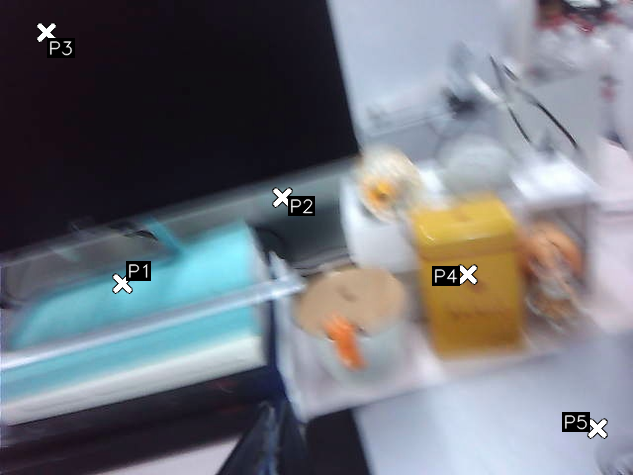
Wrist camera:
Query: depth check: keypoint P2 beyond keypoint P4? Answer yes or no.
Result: Yes.
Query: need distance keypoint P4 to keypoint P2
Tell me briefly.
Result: roughly 30.5 cm
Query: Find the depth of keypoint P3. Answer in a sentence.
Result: The camera is 34.1 cm from keypoint P3.
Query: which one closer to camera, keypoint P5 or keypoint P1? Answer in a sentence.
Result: Keypoint P5 is closer to the camera.
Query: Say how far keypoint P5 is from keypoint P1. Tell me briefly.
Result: Close to 46.5 cm.
